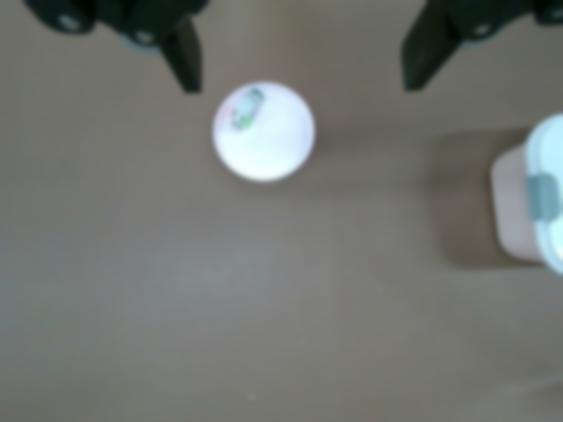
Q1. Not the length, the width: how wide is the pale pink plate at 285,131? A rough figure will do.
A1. 19 cm

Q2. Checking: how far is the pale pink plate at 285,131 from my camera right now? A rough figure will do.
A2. 63 cm

